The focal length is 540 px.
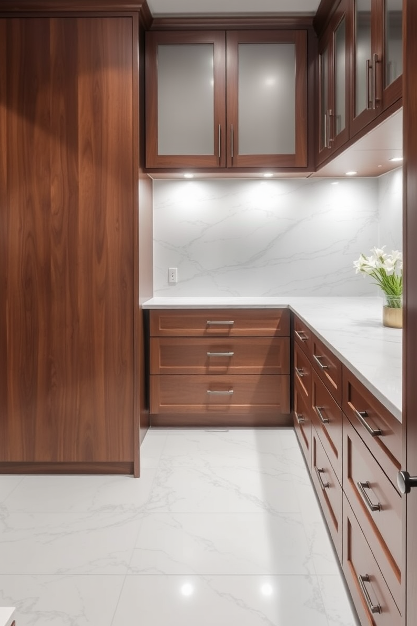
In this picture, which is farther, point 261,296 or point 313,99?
point 261,296

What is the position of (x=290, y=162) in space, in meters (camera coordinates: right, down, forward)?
(0.51, -0.94, 3.33)

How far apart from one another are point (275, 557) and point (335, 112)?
2158 millimetres

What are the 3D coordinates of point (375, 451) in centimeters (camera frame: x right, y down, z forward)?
(45, 37, 145)

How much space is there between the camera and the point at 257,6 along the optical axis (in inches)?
119

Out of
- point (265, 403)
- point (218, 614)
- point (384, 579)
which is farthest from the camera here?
point (265, 403)

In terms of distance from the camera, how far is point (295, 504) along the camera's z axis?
8.25ft

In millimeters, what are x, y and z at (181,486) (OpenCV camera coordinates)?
(-138, 876, 2737)

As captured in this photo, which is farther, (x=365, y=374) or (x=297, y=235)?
(x=297, y=235)

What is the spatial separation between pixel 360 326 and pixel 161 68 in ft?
6.57

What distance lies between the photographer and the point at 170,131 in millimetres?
3305

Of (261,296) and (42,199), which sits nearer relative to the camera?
(42,199)

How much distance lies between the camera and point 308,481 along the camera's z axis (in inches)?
108

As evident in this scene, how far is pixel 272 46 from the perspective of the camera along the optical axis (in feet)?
10.7

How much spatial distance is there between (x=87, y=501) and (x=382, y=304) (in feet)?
7.08

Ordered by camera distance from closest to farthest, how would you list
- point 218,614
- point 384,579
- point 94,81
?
point 384,579 → point 218,614 → point 94,81

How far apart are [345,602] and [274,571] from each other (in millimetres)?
281

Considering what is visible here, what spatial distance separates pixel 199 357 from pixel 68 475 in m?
1.05

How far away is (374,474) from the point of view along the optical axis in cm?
147

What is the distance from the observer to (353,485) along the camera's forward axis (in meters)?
1.74

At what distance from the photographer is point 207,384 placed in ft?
11.4

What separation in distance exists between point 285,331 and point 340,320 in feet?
2.49

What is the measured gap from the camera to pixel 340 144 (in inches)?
105
